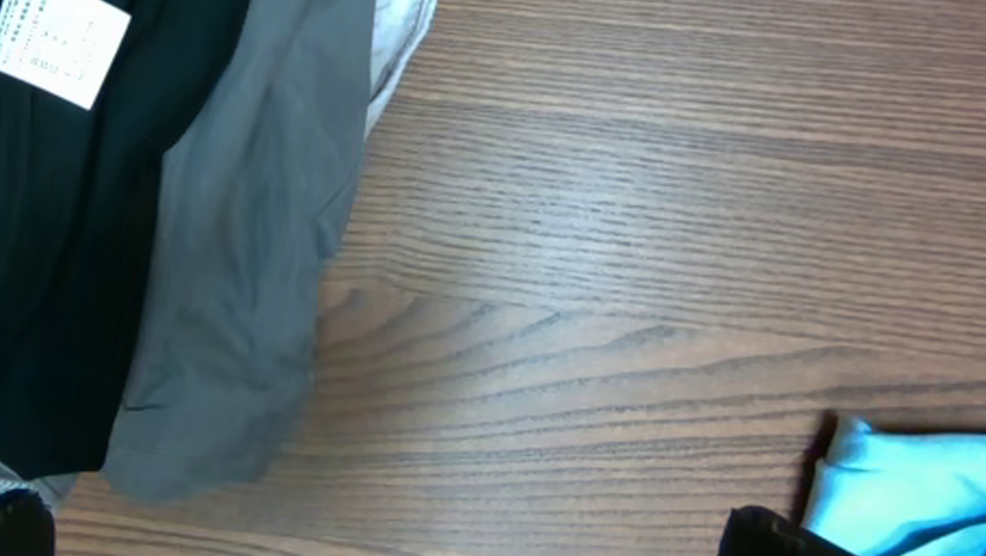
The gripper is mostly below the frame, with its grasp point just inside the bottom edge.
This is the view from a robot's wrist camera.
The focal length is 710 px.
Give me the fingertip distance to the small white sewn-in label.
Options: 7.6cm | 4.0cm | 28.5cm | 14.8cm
14.8cm
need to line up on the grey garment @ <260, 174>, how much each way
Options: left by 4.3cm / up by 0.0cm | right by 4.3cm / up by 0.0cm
left by 4.3cm / up by 0.0cm
